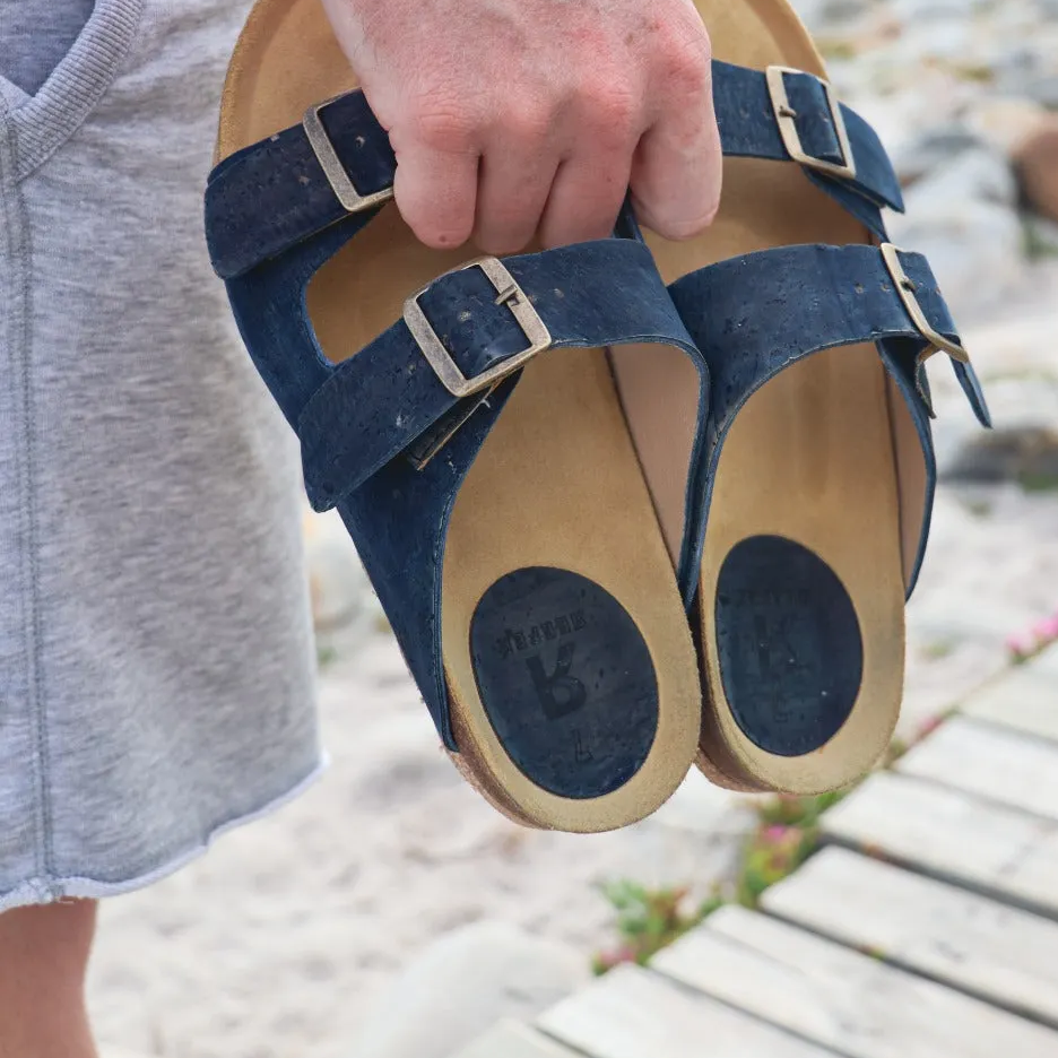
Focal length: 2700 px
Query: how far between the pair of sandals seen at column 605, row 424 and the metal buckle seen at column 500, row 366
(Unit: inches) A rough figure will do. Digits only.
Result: 4
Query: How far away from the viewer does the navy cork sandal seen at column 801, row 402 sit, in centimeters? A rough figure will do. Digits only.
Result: 81
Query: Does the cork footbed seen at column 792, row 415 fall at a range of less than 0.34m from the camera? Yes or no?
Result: No
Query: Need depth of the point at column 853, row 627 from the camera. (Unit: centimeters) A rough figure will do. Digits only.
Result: 77
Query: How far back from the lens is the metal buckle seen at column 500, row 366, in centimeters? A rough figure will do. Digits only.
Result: 67
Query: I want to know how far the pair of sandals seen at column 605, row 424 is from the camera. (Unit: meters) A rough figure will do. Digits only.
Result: 0.77
